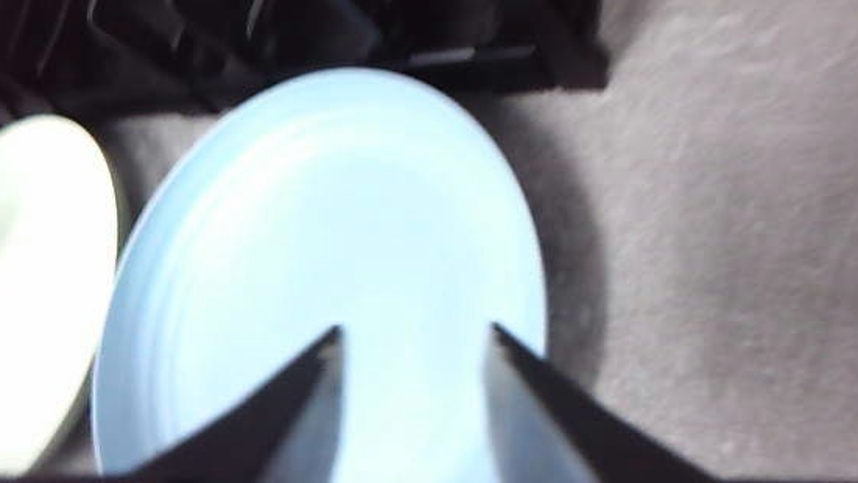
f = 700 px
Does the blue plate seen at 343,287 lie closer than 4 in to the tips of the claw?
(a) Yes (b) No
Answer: (b)
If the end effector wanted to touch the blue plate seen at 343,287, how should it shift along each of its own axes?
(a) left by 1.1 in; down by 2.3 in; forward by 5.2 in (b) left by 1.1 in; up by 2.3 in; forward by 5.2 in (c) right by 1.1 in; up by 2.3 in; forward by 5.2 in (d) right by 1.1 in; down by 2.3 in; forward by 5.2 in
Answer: (a)
